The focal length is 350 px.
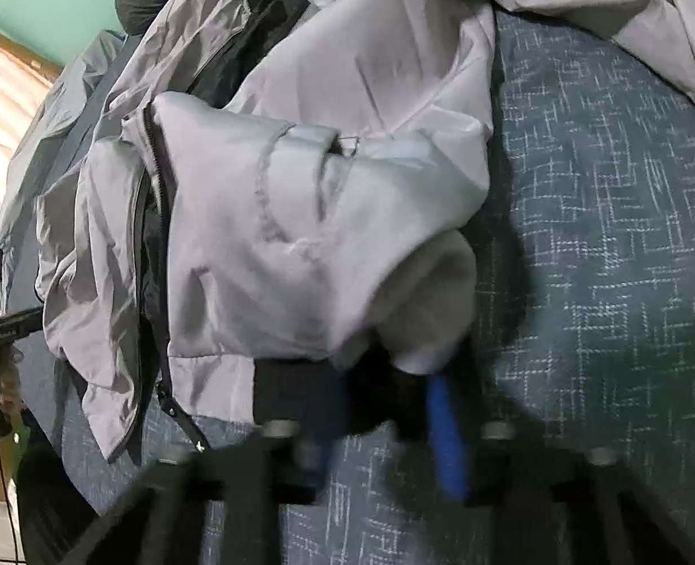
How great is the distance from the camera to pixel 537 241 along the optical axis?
0.400ft

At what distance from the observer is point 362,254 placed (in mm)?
86

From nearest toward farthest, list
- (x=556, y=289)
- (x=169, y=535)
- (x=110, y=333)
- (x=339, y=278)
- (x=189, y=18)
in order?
(x=169, y=535) → (x=339, y=278) → (x=556, y=289) → (x=110, y=333) → (x=189, y=18)

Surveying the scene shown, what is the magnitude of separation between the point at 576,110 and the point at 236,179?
0.513 ft

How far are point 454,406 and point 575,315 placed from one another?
6.2cm

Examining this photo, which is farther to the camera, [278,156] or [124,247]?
[124,247]

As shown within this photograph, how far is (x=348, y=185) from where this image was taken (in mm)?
89

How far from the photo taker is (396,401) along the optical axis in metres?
0.108

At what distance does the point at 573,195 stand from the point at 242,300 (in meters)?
0.133

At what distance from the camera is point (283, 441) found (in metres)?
0.074

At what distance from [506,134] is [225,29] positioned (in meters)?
0.331

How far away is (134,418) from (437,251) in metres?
0.229

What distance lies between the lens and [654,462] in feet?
0.228

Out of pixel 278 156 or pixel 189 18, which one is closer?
pixel 278 156

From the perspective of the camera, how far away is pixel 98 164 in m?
0.222

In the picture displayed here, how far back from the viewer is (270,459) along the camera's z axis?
0.069 m

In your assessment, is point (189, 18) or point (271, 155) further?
point (189, 18)

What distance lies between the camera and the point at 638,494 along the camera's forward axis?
0.136ft

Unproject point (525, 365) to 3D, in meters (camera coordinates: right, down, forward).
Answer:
(0.061, 0.029, 0.108)

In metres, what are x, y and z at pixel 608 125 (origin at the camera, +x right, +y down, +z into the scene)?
(0.120, -0.074, 0.117)

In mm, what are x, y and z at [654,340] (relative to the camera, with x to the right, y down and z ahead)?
(105, 21, 84)

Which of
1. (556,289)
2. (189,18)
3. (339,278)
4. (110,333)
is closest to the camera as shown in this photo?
(339,278)

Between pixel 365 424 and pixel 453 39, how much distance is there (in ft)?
0.661
